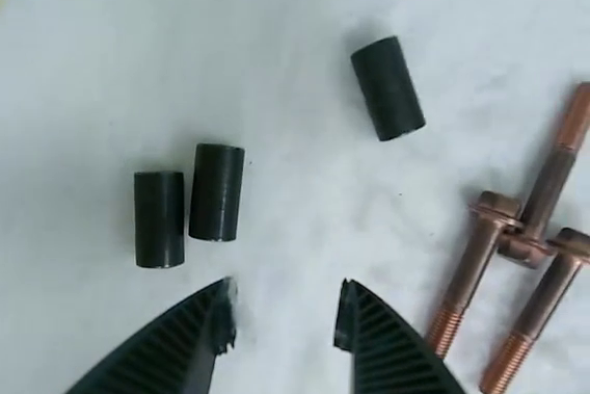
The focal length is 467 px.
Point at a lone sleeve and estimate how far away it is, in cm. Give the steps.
Location: (388, 87)
Opposite edges: (372, 43), (403, 135)
Apparent size = √((403 - 372)² + (135 - 43)²) = 97 px
Actual size ≈ 3.4 cm
Distance = focal length × actual size / apparent size = 467 × 3.4 / 97 = 16.4 cm
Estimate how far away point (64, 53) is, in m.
0.169
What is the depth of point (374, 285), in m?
0.189
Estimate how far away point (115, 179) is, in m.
0.176
